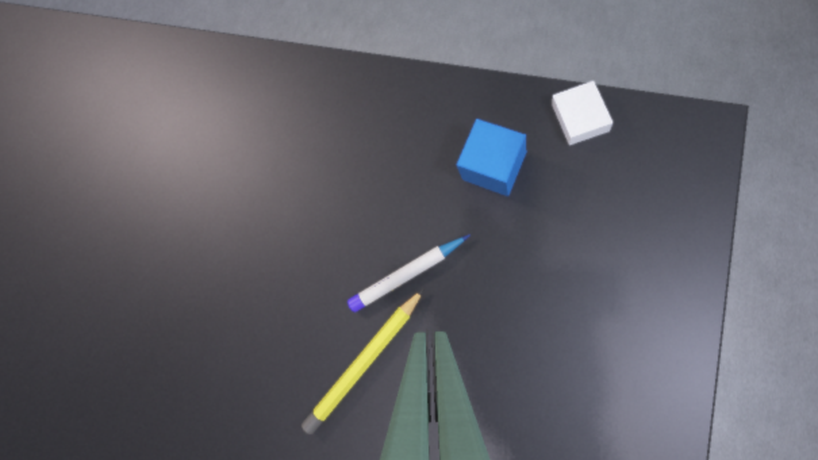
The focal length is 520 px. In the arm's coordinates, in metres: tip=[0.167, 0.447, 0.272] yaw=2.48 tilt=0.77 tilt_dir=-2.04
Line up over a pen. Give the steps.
Pen: pixel (403, 275)
Where the gripper would land if lowered vertically: (489, 342)
Gap right in the image ≈ -0.058 m
Gap up in the image ≈ 0.049 m
Image right, in the arm's axes = (cos(yaw), sin(yaw)) = (cos(2.48), sin(2.48)) = (-0.789, 0.614)
Image up, in the arm's axes = (-sin(yaw), cos(yaw)) = (-0.614, -0.789)
Move = gap right * image right + gap up * image up = -0.058 * (-0.789, 0.614) + 0.049 * (-0.614, -0.789) = (0.016, -0.074) m
New position = tip + move = (0.167, 0.447) + (0.016, -0.074) = (0.183, 0.373) m
Distance to move = sqrt(0.016^2 + (-0.074)^2) = 0.076 m
Lined up before the move (within 0.02 m)? 0.076 >= 0.02, so no
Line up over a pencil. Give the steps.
Pencil: pixel (358, 365)
Where the gripper would land if lowered vertically: (489, 342)
Gap right in the image ≈ -0.092 m
Gap up in the image ≈ -0.013 m
Image right, in the arm's axes = (cos(yaw), sin(yaw)) = (cos(2.48), sin(2.48)) = (-0.789, 0.614)
Image up, in the arm's axes = (-sin(yaw), cos(yaw)) = (-0.614, -0.789)
Move = gap right * image right + gap up * image up = -0.092 * (-0.789, 0.614) + (-0.013) * (-0.614, -0.789) = (0.081, -0.046) m
New position = tip + move = (0.167, 0.447) + (0.081, -0.046) = (0.248, 0.401) m
Distance to move = sqrt(0.081^2 + (-0.046)^2) = 0.093 m
Lined up before the move (within 0.02 m)? 0.093 >= 0.02, so no
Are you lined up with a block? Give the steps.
Block: pixel (492, 157)
Where the gripper would land if lowered vertically: (489, 342)
Gap right in the image ≈ 0.013 m
Gap up in the image ≈ 0.123 m
Image right, in the arm's axes = (cos(yaw), sin(yaw)) = (cos(2.48), sin(2.48)) = (-0.789, 0.614)
Image up, in the arm's axes = (-sin(yaw), cos(yaw)) = (-0.614, -0.789)
Move = gap right * image right + gap up * image up = 0.013 * (-0.789, 0.614) + 0.123 * (-0.614, -0.789) = (-0.086, -0.089) m
New position = tip + move = (0.167, 0.447) + (-0.086, -0.089) = (0.081, 0.358) m
Distance to move = sqrt((-0.086)^2 + (-0.089)^2) = 0.124 m
Lined up (within 0.02 m)? 0.124 >= 0.02, so no
